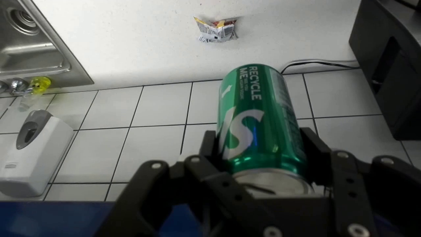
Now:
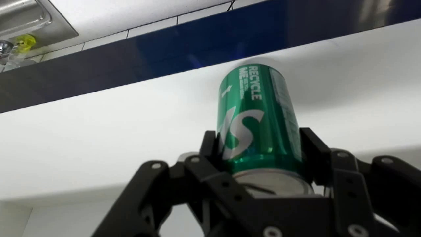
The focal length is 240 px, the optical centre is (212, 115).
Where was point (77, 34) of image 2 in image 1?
[92, 83]
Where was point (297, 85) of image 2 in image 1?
out of view
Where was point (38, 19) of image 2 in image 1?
[58, 65]
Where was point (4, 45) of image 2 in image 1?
[19, 82]
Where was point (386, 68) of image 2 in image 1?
out of view
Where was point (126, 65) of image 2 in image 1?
out of view
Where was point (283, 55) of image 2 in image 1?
out of view
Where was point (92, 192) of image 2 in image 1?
out of view
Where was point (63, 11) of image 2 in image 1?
[84, 63]
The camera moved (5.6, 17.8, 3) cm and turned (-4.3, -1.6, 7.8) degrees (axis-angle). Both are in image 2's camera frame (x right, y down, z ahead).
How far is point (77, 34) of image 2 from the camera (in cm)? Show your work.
In image 1: (92, 83)
Lens distortion: small
Without the rotation = (92, 83) rotated by (4.3, 1.6, -7.8) degrees = (95, 81)
Disparity in y = 81 - 34 = 47 px
Pixels from centre = 81 - 115 = -34 px
Depth = (focal length * move down - pixels from centre * move ahead) / disparity = (240 * 17.8 - (-34) * 3) / 47 = (4272 - (-102)) / 47 = 4374 / 47 = 93.1 cm
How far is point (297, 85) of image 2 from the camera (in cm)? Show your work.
In image 1: out of view, so can't triangulate
Depth by eye ~ 23.0 cm
